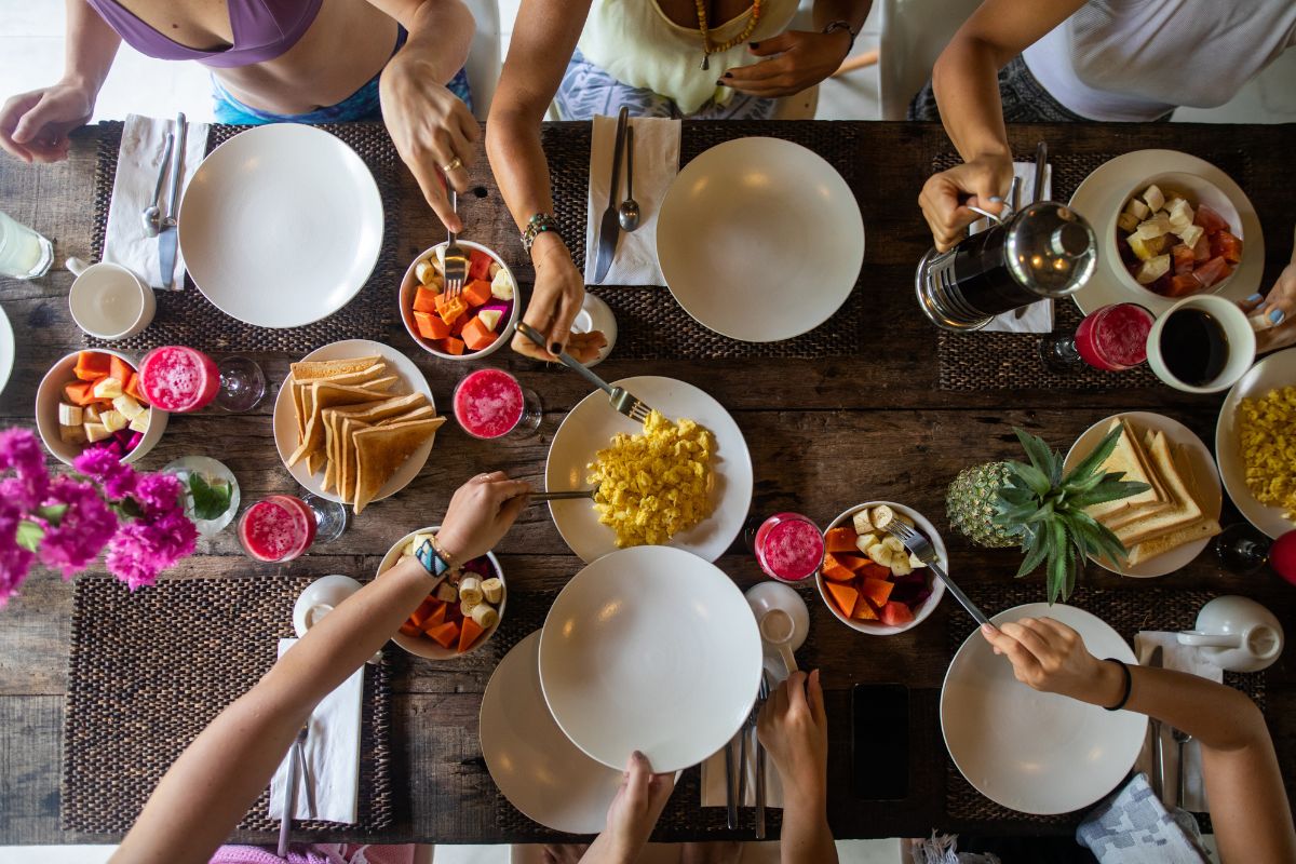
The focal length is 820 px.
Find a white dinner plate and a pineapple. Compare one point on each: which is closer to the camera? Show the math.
White dinner plate: pixel (649, 658), depth ~ 103.9 cm
Pineapple: pixel (1042, 508), depth ~ 91.0 cm
Depths: 91.0 < 103.9
Answer: pineapple
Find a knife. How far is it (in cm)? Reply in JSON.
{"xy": [610, 213], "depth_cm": 110.0}
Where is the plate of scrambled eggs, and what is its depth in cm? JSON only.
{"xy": [650, 472], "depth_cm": 102.4}
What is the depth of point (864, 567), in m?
1.05
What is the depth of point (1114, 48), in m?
1.20
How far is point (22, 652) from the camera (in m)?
1.07
